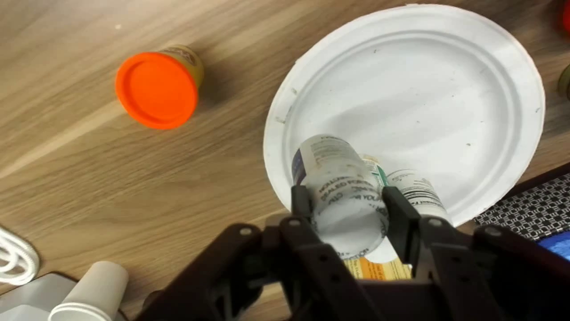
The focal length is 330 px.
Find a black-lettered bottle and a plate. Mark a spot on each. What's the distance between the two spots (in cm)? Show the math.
Black-lettered bottle: at (418, 194), depth ≈ 26.8 cm
Plate: at (414, 103), depth ≈ 26.5 cm
Offset in the image plane ≈ 7.5 cm
Depth offset = 26.8 - 26.5 = 0.3 cm
Straight-line distance = √(offset in the image plane² + depth offset²) = √(7.5² + 0.3²) = 7.5 cm
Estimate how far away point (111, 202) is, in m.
0.331
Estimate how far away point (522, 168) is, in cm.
26.9
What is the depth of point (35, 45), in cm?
25.1
